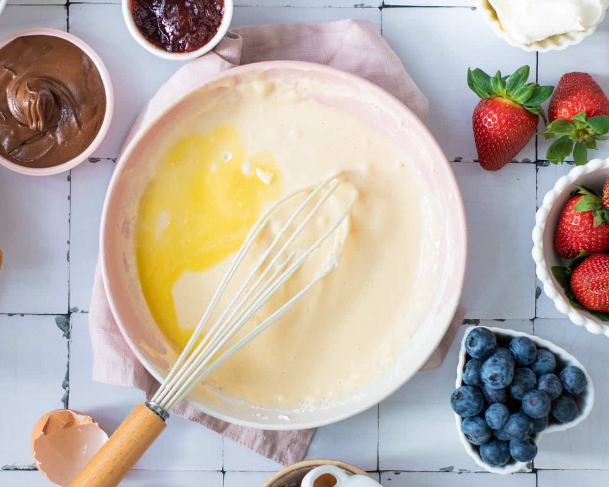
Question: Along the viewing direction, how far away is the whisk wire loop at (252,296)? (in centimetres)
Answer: about 54.2 centimetres

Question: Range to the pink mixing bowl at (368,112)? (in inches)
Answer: about 21.4 inches

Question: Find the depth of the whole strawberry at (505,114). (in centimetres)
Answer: about 53.0 centimetres

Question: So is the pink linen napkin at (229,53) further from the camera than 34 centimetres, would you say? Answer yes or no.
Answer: yes

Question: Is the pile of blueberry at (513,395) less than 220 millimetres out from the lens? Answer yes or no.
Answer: no

